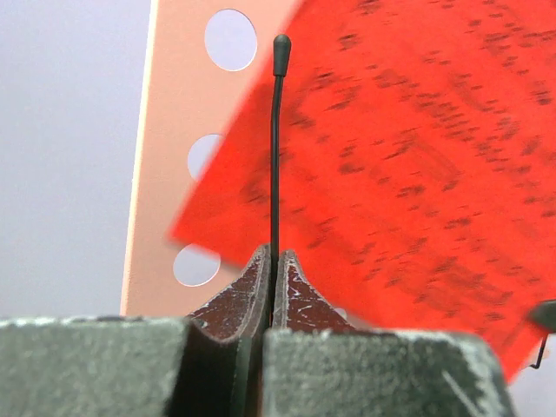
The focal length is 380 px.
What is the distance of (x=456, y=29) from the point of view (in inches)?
6.34

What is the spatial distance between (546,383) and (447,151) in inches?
31.34

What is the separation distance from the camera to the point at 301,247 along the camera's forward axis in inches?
6.99

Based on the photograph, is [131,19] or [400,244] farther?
[131,19]

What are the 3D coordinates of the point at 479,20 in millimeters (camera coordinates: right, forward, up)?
(89, 161, 83)

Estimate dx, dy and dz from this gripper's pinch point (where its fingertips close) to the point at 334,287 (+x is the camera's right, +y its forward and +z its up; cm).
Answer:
(2.8, 3.7, -2.1)

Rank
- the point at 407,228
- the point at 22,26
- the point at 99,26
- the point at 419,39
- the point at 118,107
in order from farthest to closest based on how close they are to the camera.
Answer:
the point at 118,107
the point at 99,26
the point at 22,26
the point at 407,228
the point at 419,39

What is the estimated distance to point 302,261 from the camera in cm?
18.0

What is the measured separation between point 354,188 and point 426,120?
4.6 centimetres

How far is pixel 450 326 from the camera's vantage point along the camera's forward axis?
0.643ft

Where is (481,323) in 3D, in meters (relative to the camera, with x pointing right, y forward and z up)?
(0.110, 0.196, -0.062)

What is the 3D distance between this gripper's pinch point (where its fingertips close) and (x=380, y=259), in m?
0.065

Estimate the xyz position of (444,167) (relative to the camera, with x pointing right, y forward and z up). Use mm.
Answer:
(80, 176, 20)

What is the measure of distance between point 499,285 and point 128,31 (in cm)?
53.1

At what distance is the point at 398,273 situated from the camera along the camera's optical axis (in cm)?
18.9

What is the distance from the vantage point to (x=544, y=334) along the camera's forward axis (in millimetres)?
197

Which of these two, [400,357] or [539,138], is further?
[539,138]

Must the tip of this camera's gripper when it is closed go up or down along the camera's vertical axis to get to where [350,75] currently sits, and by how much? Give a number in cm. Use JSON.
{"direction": "up", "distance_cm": 7.6}

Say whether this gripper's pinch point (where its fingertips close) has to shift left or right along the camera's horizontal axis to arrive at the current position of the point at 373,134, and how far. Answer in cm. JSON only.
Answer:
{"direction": "right", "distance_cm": 4.3}

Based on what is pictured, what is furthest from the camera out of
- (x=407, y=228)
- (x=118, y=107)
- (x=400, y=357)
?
(x=118, y=107)

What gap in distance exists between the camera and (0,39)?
17.71 inches

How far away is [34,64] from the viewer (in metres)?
0.476

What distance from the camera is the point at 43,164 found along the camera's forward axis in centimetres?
52.6

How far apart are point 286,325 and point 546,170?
172 mm

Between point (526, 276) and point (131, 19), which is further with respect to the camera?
point (131, 19)

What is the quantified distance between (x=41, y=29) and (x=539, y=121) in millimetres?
534
